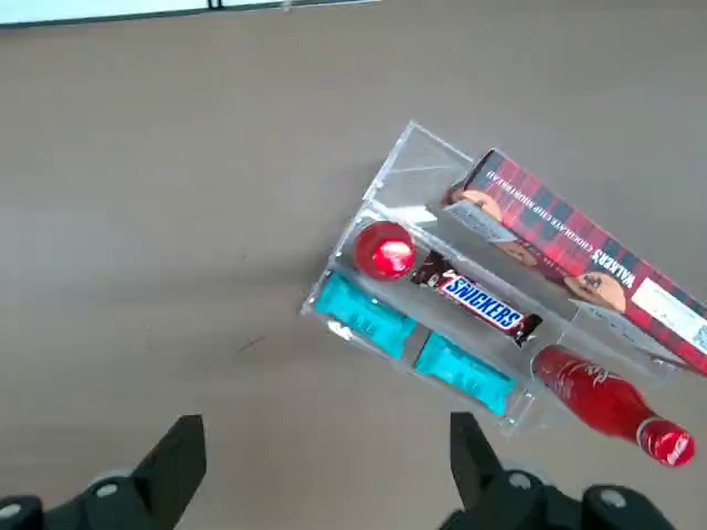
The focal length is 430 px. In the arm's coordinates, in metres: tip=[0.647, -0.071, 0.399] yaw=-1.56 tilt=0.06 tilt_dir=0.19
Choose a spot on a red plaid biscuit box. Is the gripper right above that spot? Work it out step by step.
Red plaid biscuit box: pixel (577, 255)
Where the gripper would land: (352, 296)
Gap right in the picture ~ 0.167 m
Gap up in the picture ~ 0.052 m
Picture right, in the arm's axes = (cos(yaw), sin(yaw)) = (cos(-1.56), sin(-1.56)) = (0.011, -1.000)
Picture up, in the arm's axes = (-sin(yaw), cos(yaw)) = (1.000, 0.011)
Move = gap right * picture right + gap up * picture up = 0.167 * (0.011, -1.000) + 0.052 * (1.000, 0.011) = (0.054, -0.166) m
Goal = tip + move = (0.647, -0.071) + (0.054, -0.166) = (0.701, -0.237) m
Distance to move = sqrt(0.054**2 + (-0.166)**2) = 0.175 m
Lined up (within 0.02 m)? 0.175 >= 0.02, so no
